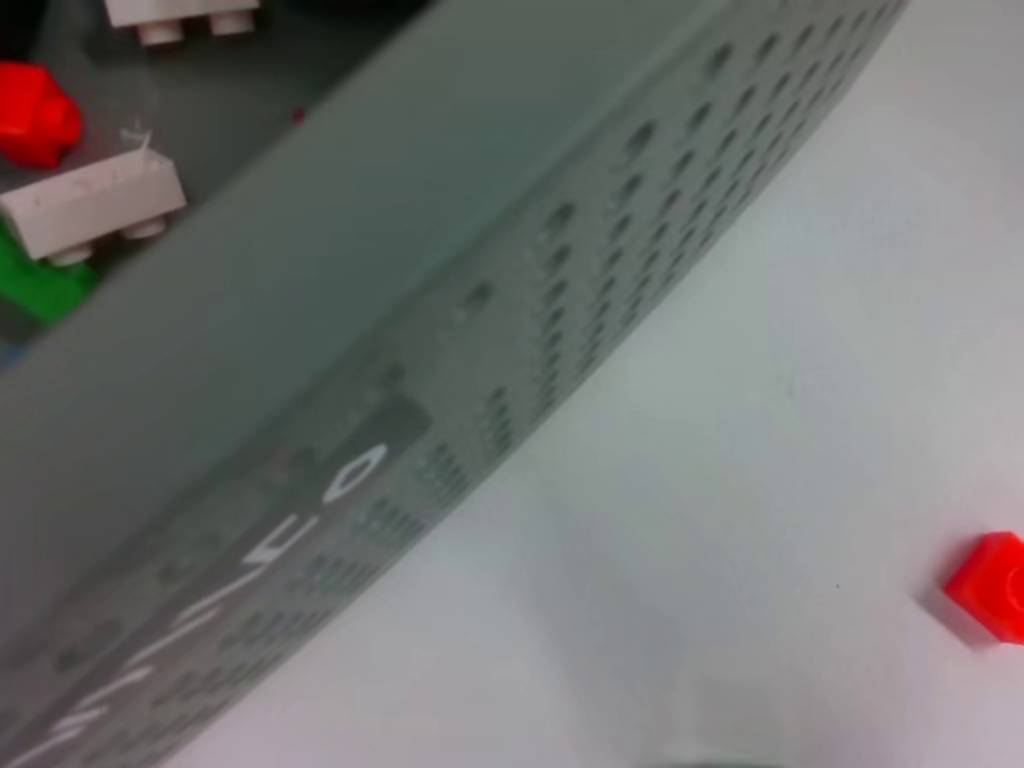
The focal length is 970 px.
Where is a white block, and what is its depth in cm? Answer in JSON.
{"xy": [125, 192], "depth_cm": 19.7}
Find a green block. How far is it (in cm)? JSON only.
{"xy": [48, 292], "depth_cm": 19.5}
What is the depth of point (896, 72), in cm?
21.5
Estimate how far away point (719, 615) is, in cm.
19.5
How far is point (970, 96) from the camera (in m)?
0.213
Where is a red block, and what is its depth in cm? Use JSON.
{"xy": [40, 120], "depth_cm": 20.4}
